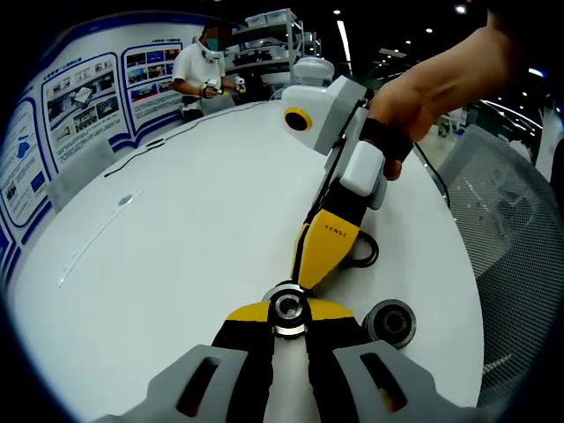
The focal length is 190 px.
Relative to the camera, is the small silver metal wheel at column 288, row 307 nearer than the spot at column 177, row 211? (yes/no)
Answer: yes
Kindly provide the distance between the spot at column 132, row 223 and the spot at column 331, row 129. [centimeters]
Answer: 31.2 cm
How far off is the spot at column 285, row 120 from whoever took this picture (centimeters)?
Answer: 15.4 cm
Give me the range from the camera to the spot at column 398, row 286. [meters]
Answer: 0.138 m
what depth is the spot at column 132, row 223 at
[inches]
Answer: 9.0 in
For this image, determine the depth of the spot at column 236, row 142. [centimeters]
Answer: 46.8 cm
